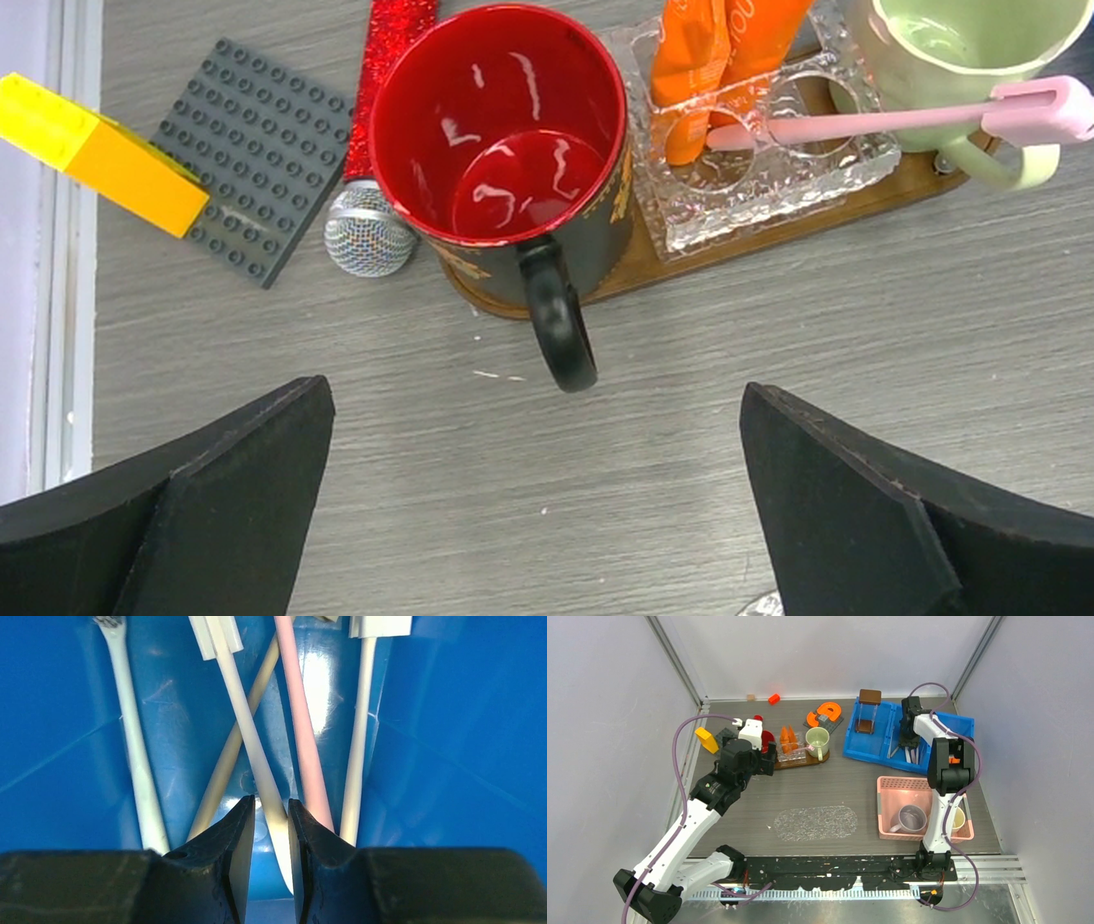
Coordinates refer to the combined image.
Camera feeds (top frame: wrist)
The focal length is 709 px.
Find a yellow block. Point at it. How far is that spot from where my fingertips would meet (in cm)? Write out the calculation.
Where the fingertips would meet: at (530, 396), depth ≈ 14.9 cm
Yellow block: at (90, 157), depth ≈ 35.3 cm
Forward = object depth - fingertip depth = 35.3 - 14.9 = 20.4 cm
Right of the fingertips ≈ -22.6 cm
Down from the fingertips ≈ -9.4 cm
Straight-line distance = sqrt(forward^2 + right^2 + down^2) = sqrt(20.4^2 + (-22.6)^2 + (-9.4)^2) = 31.9 cm
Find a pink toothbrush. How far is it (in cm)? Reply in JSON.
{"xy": [900, 119], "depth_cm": 26.1}
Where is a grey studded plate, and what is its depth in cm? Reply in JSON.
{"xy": [253, 159], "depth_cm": 44.1}
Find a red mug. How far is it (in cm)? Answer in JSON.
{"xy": [507, 126], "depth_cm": 36.8}
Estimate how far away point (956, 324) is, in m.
0.365
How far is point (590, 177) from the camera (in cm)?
37.7
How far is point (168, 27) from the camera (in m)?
0.486
